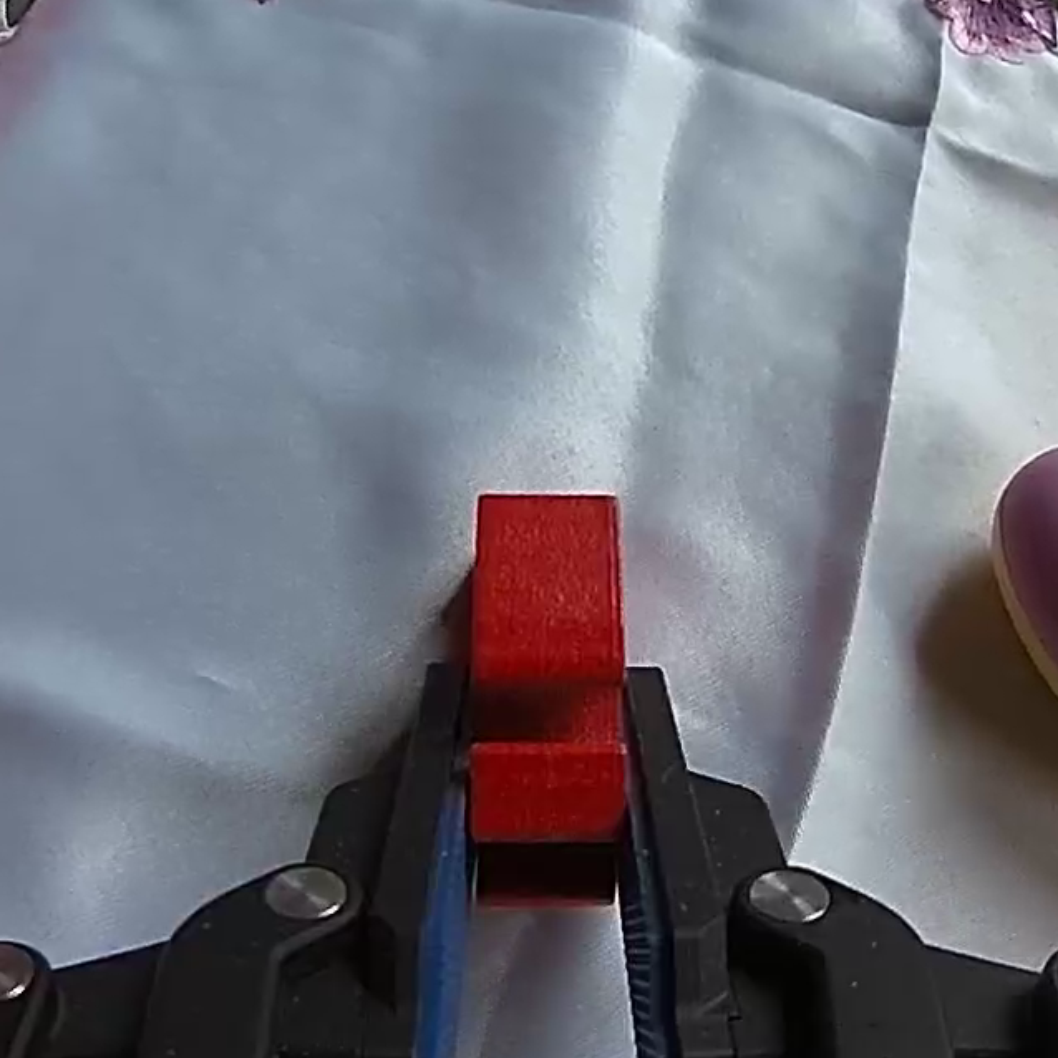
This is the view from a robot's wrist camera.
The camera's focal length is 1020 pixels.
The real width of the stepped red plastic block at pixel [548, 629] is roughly 1.6 cm.
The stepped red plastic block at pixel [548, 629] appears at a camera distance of 10.3 cm.
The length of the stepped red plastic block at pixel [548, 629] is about 3.7 cm.
